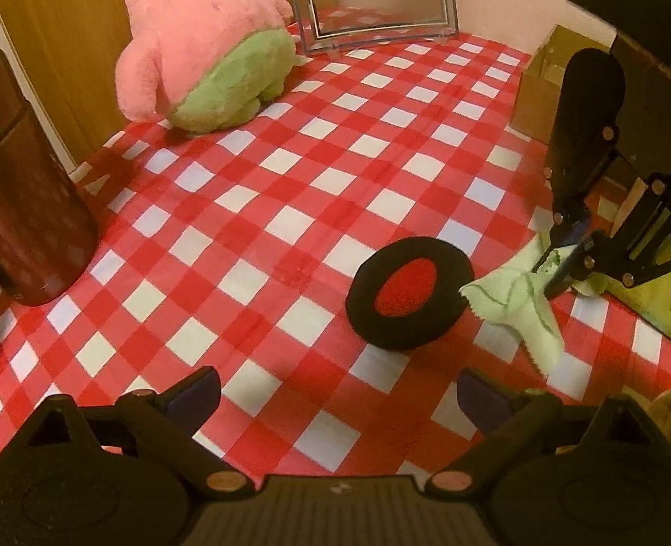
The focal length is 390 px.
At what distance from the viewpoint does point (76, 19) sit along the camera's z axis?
257 millimetres

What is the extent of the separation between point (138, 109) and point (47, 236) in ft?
0.415

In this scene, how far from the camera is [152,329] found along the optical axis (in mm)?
237

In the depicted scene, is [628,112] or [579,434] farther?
[628,112]

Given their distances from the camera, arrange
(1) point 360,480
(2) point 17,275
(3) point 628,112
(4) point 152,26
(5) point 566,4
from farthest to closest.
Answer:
1. (5) point 566,4
2. (4) point 152,26
3. (2) point 17,275
4. (3) point 628,112
5. (1) point 360,480

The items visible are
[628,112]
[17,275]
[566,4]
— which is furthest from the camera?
[566,4]

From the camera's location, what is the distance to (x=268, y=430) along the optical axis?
7.81 inches

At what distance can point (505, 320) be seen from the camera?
0.697 feet

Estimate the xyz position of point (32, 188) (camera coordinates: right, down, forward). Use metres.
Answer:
(-0.217, -0.061, 0.209)

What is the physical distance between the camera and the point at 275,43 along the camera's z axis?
31.4 centimetres

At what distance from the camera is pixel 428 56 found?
41.6 centimetres

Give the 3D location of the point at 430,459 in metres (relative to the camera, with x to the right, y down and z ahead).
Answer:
(0.051, 0.099, 0.184)

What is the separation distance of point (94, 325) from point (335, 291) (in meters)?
0.177

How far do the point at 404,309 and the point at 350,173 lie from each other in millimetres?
129

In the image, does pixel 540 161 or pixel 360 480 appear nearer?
pixel 360 480

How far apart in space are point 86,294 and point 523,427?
0.980 ft

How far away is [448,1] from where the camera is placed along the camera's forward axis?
1.326 ft

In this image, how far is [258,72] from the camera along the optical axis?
12.35 inches

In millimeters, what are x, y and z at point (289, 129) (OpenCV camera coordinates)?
(-43, -133, 339)

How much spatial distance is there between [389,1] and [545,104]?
25.4 centimetres

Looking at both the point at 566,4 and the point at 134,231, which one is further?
the point at 566,4

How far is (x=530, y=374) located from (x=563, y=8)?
467 mm

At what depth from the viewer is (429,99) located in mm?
359
